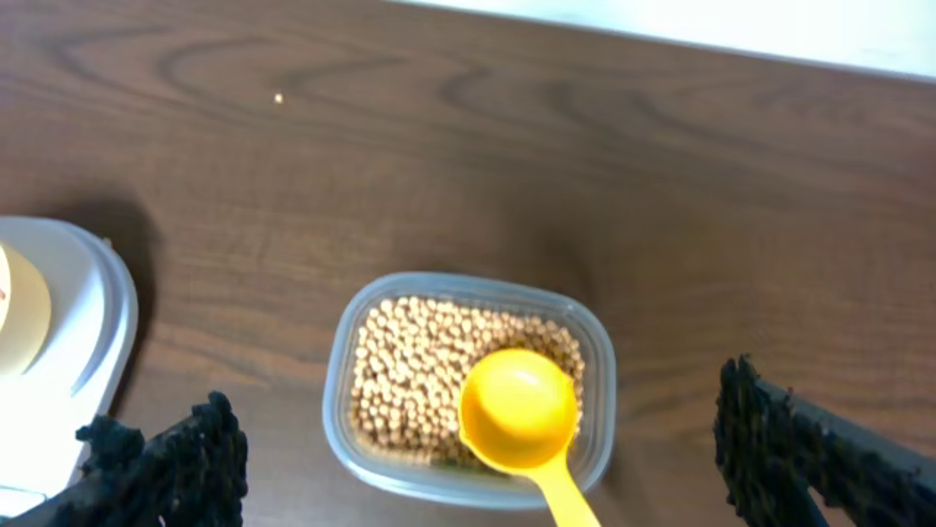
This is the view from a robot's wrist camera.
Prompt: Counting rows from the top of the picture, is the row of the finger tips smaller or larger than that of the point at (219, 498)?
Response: smaller

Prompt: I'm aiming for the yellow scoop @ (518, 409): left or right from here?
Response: right

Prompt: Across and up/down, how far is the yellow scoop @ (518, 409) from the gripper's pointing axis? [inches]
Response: 1 in to the right / 5 in down

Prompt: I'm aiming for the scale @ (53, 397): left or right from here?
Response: left

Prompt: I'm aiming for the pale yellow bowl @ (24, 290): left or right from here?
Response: left

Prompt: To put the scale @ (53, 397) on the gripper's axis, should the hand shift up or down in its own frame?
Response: down

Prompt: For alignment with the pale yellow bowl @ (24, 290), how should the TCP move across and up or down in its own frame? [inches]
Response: 10 in to the left / 2 in down

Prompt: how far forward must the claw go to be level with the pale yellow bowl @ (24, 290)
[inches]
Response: 6 in

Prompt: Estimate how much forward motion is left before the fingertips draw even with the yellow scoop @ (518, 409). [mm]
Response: 137 mm

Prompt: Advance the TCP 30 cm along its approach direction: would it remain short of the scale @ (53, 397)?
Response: no

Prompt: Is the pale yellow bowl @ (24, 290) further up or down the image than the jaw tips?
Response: up

